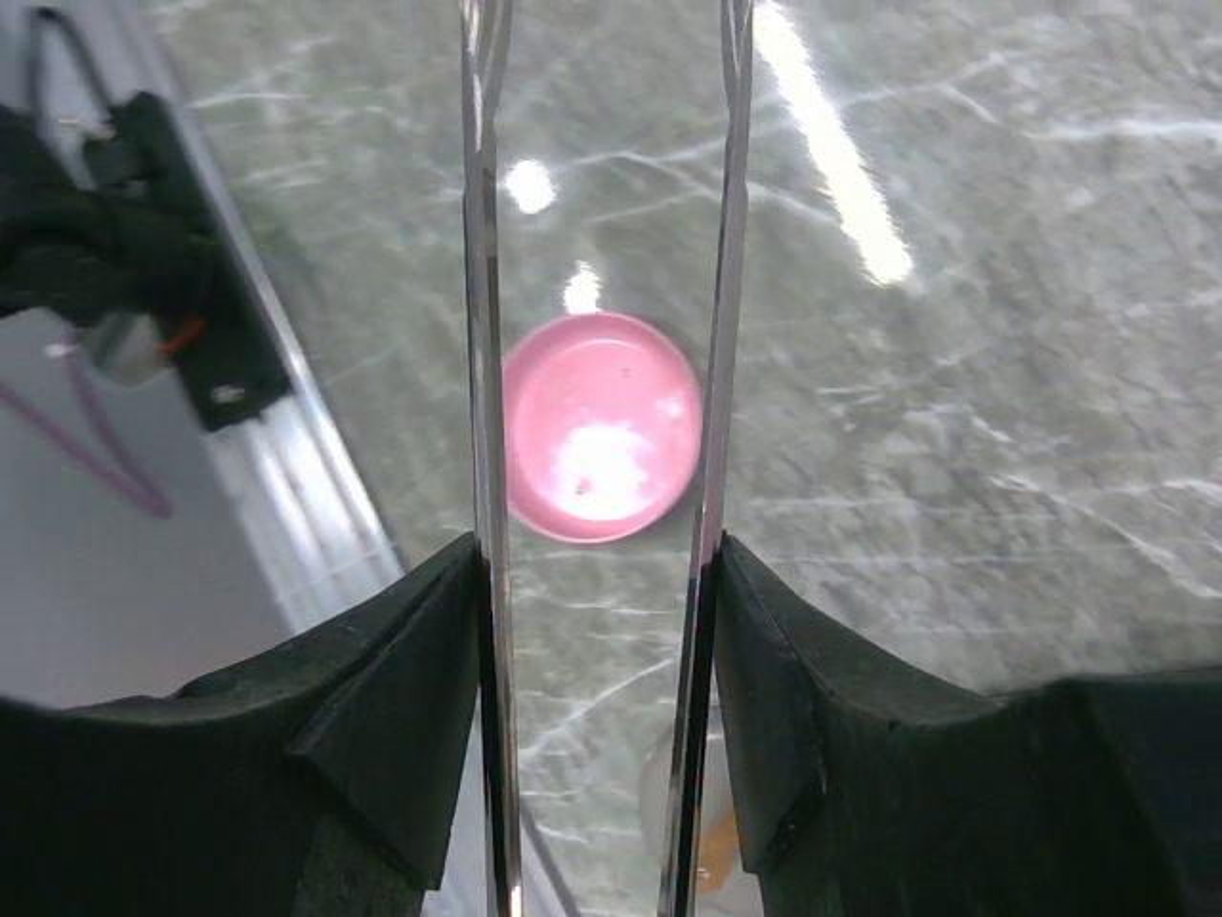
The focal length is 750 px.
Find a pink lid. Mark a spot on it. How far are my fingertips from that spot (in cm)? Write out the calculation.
Where the fingertips would meet: pixel (598, 548), depth ≈ 14.9 cm
Pink lid: pixel (600, 392), depth ≈ 38.3 cm
Forward = object depth − fingertip depth = 38.3 − 14.9 = 23.4 cm
Right of the fingertips ≈ -0.7 cm
Down from the fingertips ≈ -5.0 cm
Straight-line distance = √(forward² + right² + down²) = √(23.4² + (-0.7)² + (-5.0)²) = 23.9 cm
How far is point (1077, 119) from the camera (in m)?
0.316
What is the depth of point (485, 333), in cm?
40.6
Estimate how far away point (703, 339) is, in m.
0.373
